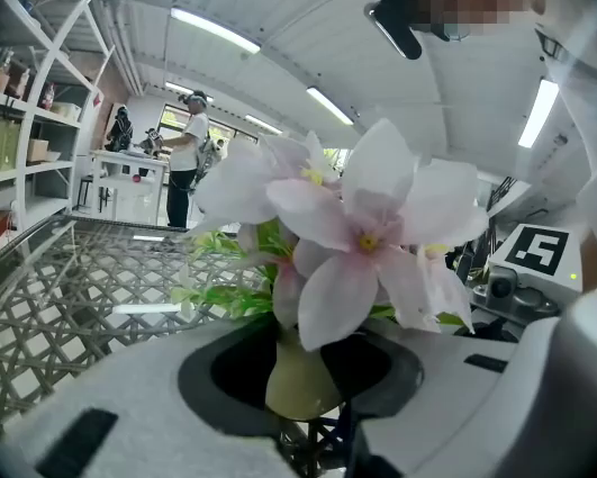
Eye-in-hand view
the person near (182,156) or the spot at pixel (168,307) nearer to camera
The spot at pixel (168,307) is nearer the lens.
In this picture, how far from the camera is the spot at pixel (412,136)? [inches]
Its depth is about 115.1 inches.
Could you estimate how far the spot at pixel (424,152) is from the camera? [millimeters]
Maybe 3288 millimeters.
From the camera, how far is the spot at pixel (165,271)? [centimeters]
Approximately 23.1 centimeters.
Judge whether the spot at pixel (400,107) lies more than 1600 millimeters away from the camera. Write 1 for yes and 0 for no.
1
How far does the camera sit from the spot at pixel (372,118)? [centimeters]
292.3 centimeters from the camera.
